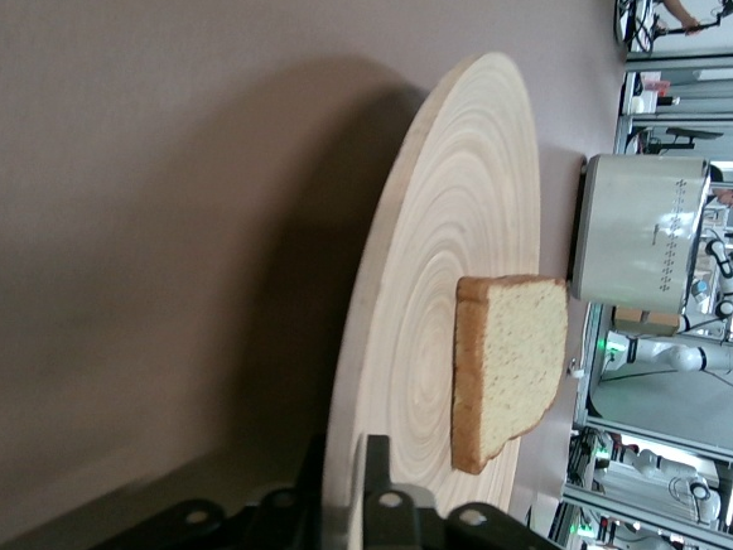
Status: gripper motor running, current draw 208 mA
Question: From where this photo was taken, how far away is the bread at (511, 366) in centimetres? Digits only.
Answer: 30.7

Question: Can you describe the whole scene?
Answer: The picture is turned on its side and shows a tabletop with a round, pale wooden board holding a slice of bread. A cream-colored appliance stands near the far edge of the table, and black gripper fingers reach in at the bottom of the picture. In the background there are white robot arms and metal frames.

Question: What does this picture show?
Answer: A slice of bread rests on a round wooden board on a table, with a black gripper at the edge of the view and a lab full of robot arms behind.

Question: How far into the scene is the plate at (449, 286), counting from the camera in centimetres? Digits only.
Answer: 26.4

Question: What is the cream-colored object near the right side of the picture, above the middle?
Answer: It looks like a toaster with a small dark pattern on its side.

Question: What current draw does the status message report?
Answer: 208 mA

